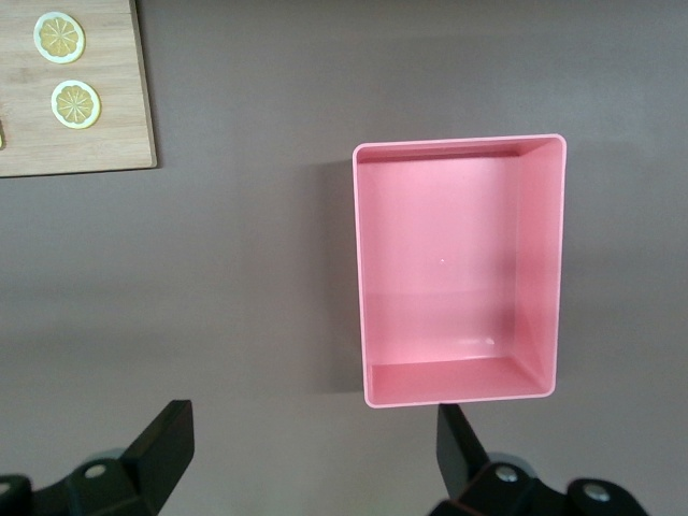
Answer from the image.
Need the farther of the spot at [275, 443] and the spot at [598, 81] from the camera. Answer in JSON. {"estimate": "spot at [275, 443]"}
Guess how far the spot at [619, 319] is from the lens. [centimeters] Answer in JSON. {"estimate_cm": 60.8}
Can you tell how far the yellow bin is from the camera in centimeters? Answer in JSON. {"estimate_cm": null}
